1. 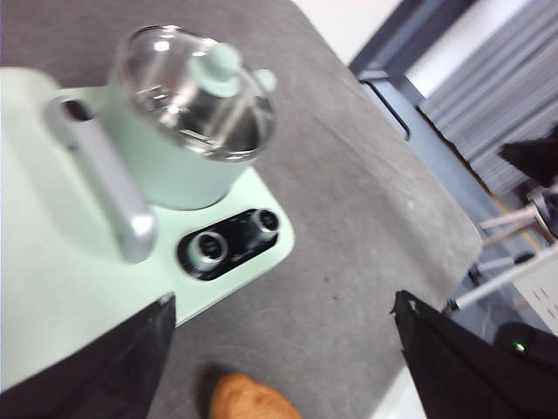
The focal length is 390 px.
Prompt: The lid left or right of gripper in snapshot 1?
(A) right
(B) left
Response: B

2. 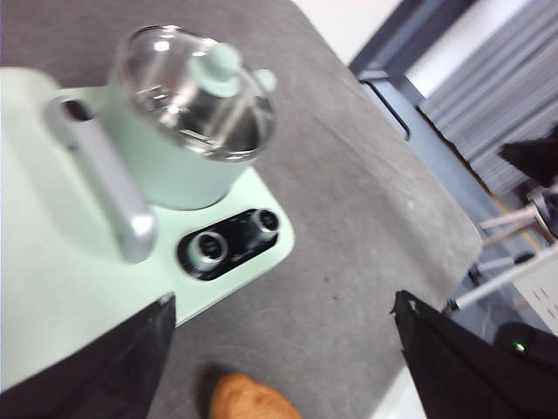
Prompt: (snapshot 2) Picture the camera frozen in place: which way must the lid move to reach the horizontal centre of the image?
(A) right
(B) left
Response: A

